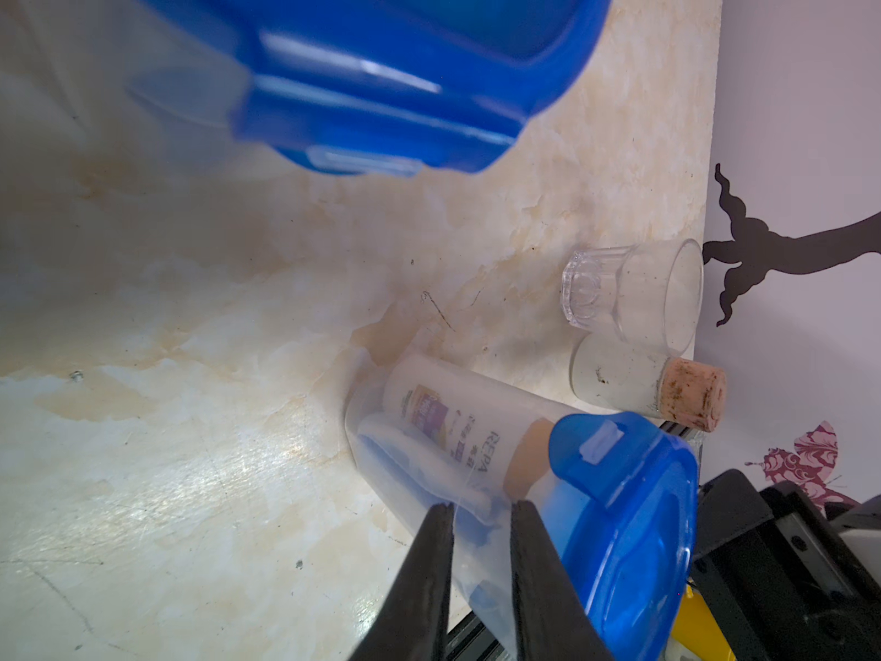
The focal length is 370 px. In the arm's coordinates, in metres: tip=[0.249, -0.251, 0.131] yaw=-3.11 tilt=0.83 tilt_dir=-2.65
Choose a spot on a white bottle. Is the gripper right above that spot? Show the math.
White bottle: at (449, 417)
Where the gripper would land: (306, 402)
Gap right in the picture ≈ 0.034 m
Gap up in the picture ≈ 0.003 m
Picture right, in the arm's axes = (cos(yaw), sin(yaw)) = (cos(-3.11), sin(-3.11)) = (-1.000, -0.032)
Picture up, in the arm's axes = (-sin(yaw), cos(yaw)) = (0.032, -1.000)
Move = gap right · picture right + gap up · picture up = 0.034 · (-1.000, -0.032) + 0.003 · (0.032, -1.000) = (-0.034, -0.004) m
Goal = tip + move = (0.249, -0.251) + (-0.034, -0.004) = (0.215, -0.255) m
Distance to move = √((-0.034)² + (-0.004)²) = 0.034 m
Lined up (within 0.02 m)? 0.034 ≥ 0.02, so no
